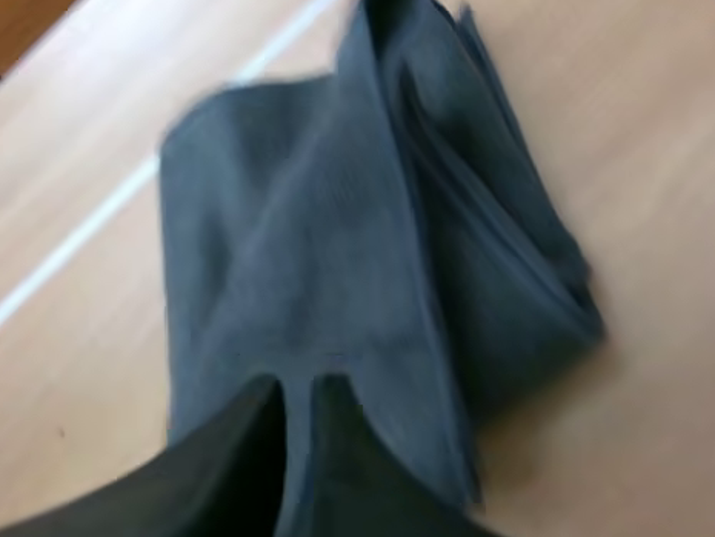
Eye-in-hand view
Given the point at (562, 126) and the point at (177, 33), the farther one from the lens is the point at (177, 33).
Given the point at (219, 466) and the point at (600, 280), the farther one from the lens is the point at (600, 280).
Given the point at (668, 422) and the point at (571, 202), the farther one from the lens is the point at (571, 202).
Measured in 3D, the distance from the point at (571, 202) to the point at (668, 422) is 8.5 cm.
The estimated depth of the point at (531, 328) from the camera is 20.4 cm.
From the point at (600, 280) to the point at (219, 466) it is 17.0 cm.
